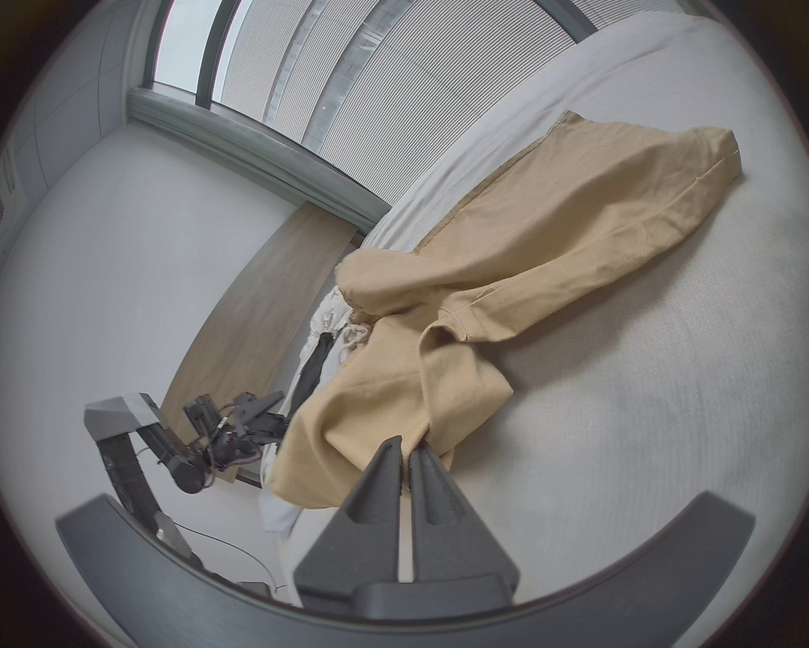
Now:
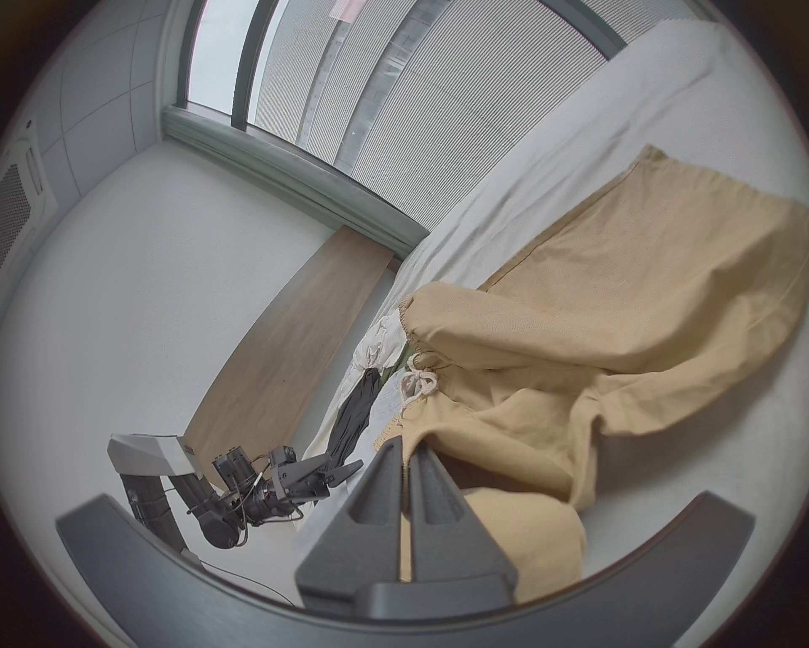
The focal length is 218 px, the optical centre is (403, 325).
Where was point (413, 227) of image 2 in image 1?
[376, 202]
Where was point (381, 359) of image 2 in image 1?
[333, 323]
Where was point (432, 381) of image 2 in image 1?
[364, 332]
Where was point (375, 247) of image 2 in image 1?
[339, 223]
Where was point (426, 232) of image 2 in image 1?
[388, 207]
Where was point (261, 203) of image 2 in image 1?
[224, 182]
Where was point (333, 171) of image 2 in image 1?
[298, 147]
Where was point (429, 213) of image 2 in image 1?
[394, 188]
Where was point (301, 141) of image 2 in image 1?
[269, 117]
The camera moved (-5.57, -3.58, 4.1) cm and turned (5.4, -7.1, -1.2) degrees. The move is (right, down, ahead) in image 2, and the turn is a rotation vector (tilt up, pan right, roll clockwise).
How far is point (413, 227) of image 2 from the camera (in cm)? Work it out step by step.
Same point in image 1: (376, 202)
Lens distortion: too large to triangulate
Depth by eye ≈ 122.9 cm
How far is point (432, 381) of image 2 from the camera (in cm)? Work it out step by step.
Same point in image 1: (364, 332)
Lens distortion: small
Without the rotation = (364, 332) rotated by (-5.4, 7.1, 1.2) degrees = (391, 352)
Parallax in x = 391 - 432 = -41 px
Pixels from centre = 391 - 403 = -12 px
Depth = (focal length * move right - pixels from centre * move ahead) / parallax = (218 * (-5.57) - (-12) * 4.1) / (-41) = (-1214.26 - (-49.2)) / (-41) = -1165.06 / (-41) = 28.4 cm
